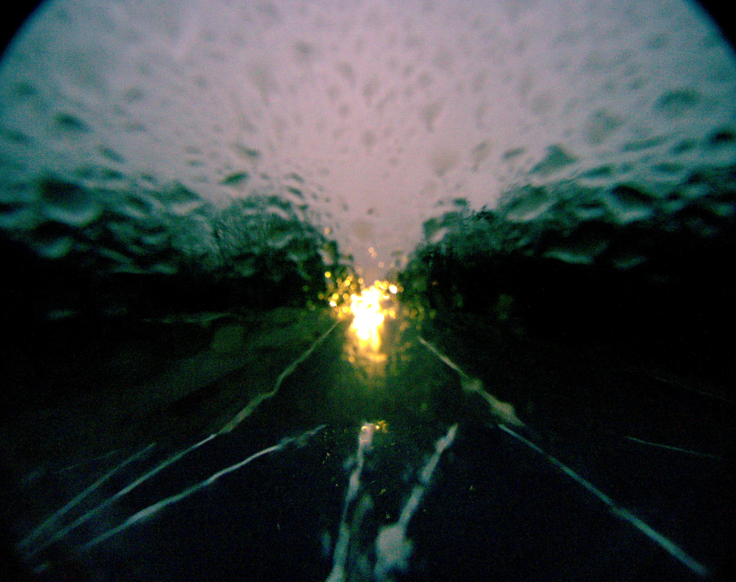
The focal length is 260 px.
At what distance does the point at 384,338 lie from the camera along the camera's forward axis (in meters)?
9.43

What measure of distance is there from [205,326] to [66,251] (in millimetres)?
37691

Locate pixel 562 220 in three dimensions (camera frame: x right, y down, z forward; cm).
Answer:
(1811, -690, 2420)

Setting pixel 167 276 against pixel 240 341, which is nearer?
pixel 240 341

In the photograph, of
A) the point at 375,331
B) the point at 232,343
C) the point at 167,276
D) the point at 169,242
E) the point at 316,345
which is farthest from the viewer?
the point at 169,242

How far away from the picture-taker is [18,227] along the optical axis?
39644mm

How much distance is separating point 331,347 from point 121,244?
127 ft

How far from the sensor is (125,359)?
7777 mm

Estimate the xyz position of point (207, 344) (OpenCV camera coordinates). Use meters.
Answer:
(-5.92, 1.85, 9.45)

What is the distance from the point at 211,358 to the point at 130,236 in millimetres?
35201

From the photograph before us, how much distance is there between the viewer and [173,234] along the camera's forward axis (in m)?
38.3

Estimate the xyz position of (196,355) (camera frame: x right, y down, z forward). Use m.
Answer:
(-5.20, 1.86, 7.74)

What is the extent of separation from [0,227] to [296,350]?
64.5m

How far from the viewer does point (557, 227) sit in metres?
22.4

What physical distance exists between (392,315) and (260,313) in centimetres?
1415

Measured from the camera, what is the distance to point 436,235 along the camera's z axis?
43.1 metres

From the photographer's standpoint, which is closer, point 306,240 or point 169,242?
point 169,242

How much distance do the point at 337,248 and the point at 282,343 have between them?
54.0 m

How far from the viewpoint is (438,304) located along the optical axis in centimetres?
4103

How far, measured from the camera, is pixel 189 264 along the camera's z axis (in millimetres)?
64400

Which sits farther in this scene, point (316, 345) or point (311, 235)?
point (311, 235)

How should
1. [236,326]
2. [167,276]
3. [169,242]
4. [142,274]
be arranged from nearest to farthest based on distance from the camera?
[142,274] → [236,326] → [167,276] → [169,242]

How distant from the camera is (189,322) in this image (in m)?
19.2
